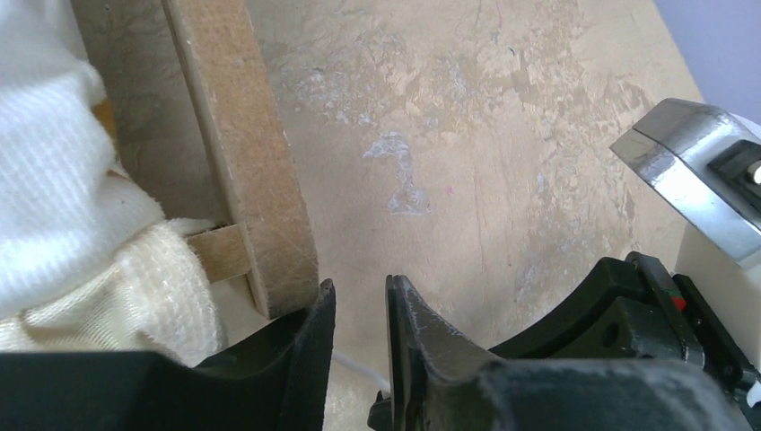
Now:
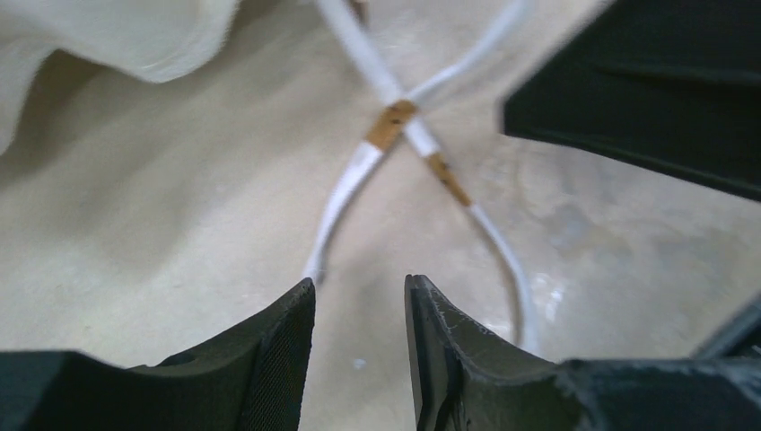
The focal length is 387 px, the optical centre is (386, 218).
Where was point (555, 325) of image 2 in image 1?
out of view
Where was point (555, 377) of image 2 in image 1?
on the gripper
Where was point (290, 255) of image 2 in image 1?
out of view
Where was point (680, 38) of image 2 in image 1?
out of view
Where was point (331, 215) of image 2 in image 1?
out of view
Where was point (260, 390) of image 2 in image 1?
on the gripper
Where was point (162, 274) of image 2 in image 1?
out of view
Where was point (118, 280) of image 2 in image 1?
out of view
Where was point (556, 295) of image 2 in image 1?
out of view
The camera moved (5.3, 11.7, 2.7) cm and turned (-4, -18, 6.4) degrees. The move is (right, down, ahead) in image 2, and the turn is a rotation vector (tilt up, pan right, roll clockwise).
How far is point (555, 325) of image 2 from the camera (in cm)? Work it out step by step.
Same point in image 1: out of view, so can't triangulate
Estimated depth ≈ 18.9 cm
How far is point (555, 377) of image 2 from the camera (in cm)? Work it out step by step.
Same point in image 1: it moves with the camera, so can't triangulate
Estimated depth ≈ 3.7 cm
